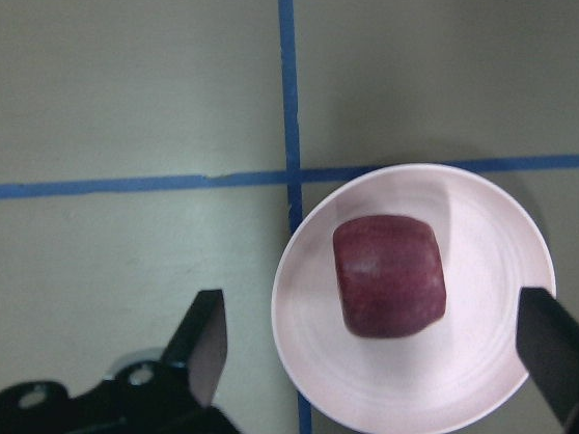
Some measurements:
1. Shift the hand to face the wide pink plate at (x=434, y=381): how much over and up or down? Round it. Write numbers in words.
right by six centimetres, then down by fifteen centimetres
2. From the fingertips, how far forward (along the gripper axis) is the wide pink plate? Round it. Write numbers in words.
eighteen centimetres
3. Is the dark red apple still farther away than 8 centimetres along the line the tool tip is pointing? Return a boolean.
true
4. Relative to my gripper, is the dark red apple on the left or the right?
right
